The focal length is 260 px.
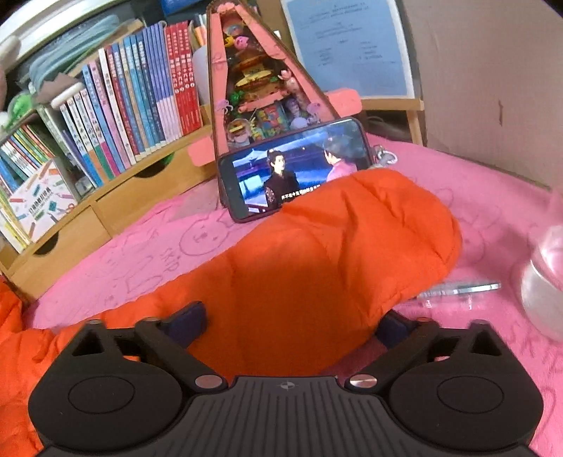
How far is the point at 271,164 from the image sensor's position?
0.861 ft

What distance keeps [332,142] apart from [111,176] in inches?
13.65

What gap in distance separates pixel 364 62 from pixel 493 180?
8.46 inches

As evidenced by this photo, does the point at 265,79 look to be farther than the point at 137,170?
No

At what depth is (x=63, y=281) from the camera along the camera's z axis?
319 mm

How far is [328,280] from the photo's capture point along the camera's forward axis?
0.458 ft

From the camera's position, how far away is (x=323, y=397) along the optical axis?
0.052 meters

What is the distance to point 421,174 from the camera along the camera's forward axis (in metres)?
0.250

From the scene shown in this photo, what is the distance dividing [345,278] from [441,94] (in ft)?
0.868

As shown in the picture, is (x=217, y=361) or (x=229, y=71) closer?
(x=217, y=361)

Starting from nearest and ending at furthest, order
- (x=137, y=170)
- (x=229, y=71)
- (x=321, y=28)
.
(x=229, y=71) → (x=321, y=28) → (x=137, y=170)

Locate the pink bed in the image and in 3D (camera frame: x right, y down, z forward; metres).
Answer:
(475, 183), at (0.190, -0.060, 0.213)

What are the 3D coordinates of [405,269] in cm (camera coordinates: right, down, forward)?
(6.3, 1.5, 13.1)

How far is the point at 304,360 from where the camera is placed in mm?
123

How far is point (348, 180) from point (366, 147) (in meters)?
0.090

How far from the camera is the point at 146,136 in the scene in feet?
1.236

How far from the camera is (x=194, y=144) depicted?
0.305 m

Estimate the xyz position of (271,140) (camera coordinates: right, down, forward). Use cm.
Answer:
(-1.7, -10.5, 25.6)
